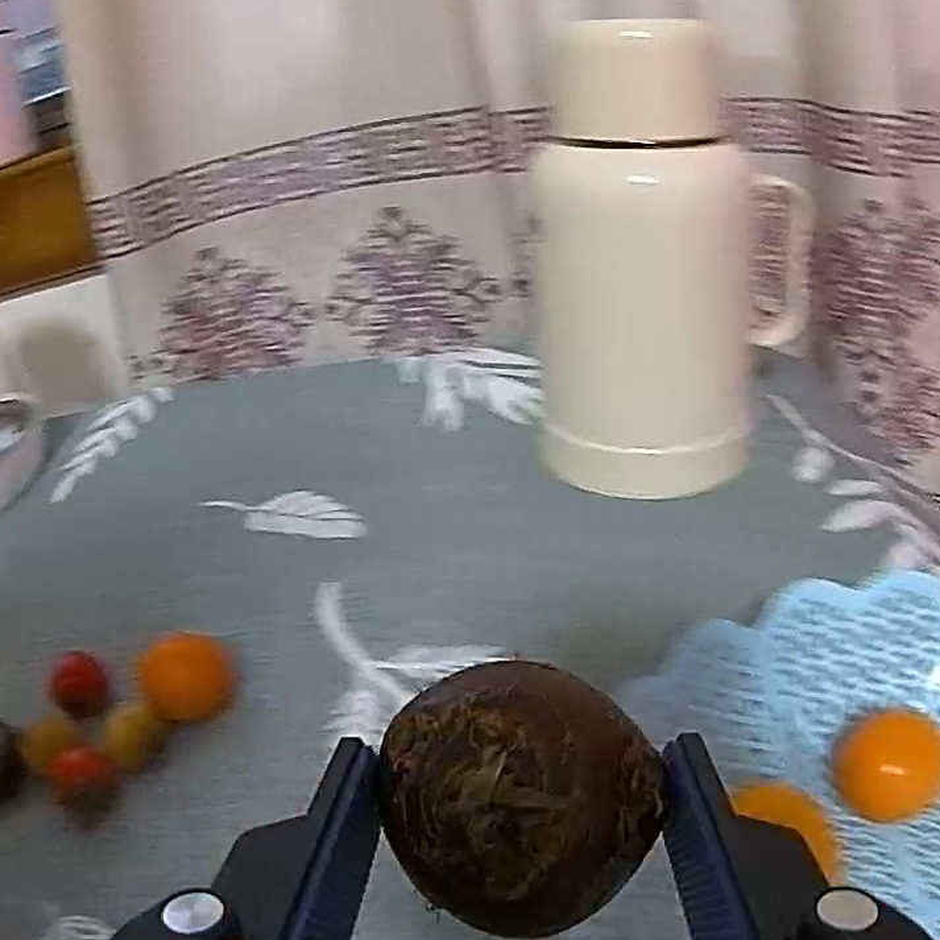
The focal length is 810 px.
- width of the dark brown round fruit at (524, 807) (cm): 4.0
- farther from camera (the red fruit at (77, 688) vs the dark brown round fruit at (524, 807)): red fruit
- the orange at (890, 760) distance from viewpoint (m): 0.232
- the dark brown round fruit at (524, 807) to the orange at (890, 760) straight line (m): 0.179
